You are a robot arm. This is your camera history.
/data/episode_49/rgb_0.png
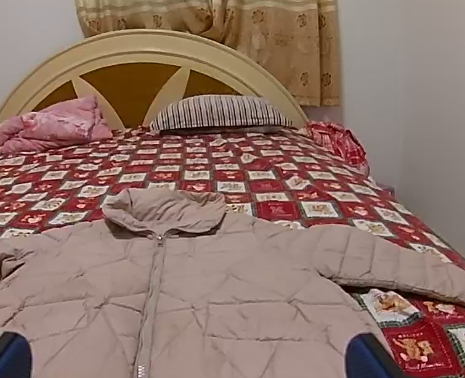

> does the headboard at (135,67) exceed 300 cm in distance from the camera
no
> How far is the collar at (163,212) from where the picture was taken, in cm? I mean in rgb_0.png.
around 74.4 cm
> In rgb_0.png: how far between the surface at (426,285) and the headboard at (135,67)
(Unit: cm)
around 184.8 cm
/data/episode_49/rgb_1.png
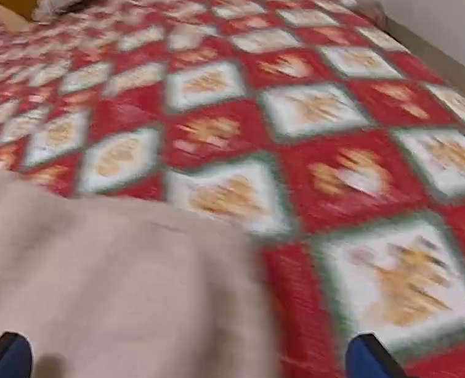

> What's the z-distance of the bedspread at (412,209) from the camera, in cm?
around 23.6 cm
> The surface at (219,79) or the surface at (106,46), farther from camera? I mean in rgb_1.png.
the surface at (106,46)
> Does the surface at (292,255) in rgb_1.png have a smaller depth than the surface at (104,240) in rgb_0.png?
yes
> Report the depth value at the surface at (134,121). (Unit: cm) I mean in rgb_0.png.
around 203.3 cm
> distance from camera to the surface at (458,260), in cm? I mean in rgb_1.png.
around 19.8 cm
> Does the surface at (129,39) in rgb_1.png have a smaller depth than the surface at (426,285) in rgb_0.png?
no
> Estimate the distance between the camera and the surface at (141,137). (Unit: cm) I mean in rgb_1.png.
around 37.2 cm
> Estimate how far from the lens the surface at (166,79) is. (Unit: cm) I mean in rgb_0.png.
around 197.8 cm
